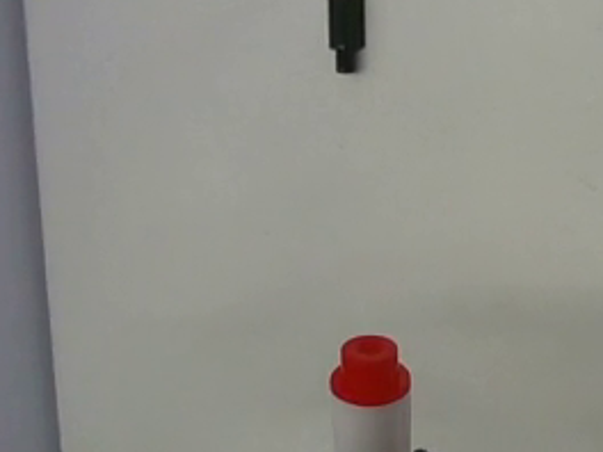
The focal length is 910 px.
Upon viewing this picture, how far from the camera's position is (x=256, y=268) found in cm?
49.0

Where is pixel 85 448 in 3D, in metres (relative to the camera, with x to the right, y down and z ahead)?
(-0.165, 0.171, 0.699)

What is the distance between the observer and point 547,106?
326mm

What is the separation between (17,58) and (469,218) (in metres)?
0.535

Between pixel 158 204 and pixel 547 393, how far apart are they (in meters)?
0.322

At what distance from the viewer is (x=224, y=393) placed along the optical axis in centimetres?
52.1

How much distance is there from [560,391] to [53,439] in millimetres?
557

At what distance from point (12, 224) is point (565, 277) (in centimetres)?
55.9

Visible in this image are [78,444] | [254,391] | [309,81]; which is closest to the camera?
[309,81]

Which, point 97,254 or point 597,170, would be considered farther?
point 97,254

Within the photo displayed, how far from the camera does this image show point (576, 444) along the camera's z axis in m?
0.312

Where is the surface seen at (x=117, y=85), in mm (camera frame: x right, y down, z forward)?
(-117, -89, 625)

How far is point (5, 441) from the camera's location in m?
0.748

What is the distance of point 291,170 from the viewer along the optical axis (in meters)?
0.461

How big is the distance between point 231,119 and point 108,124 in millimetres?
162

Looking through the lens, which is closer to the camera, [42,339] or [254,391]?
[254,391]

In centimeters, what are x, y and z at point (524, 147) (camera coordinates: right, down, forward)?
(8.3, -2.9, 33.5)

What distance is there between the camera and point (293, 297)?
0.461 m

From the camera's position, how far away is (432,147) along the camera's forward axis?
0.376 m

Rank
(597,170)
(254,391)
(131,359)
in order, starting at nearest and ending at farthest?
(597,170) → (254,391) → (131,359)

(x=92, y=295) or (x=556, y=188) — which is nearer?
(x=556, y=188)

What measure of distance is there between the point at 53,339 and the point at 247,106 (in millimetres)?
336

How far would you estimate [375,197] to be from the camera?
1.338 ft
